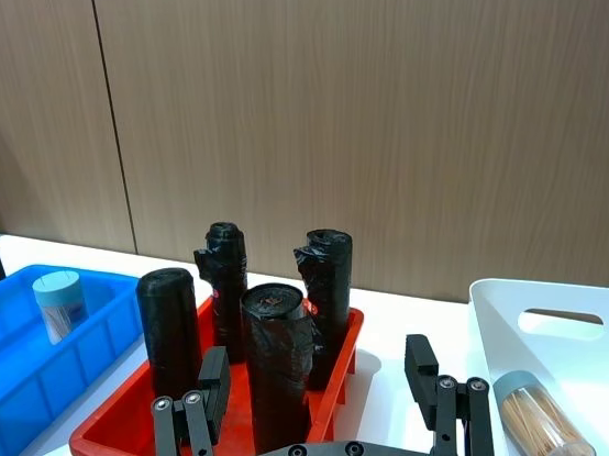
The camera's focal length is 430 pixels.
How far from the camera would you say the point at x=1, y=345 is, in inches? Its depth is about 20.8 in.
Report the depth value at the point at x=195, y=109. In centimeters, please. 63.0 cm or so.
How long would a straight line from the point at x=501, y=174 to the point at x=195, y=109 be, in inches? That's roughly 16.9 in.
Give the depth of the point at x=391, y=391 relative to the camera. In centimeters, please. 45.9 cm or so.
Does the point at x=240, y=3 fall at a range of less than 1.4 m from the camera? Yep
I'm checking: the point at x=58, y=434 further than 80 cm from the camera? Nope
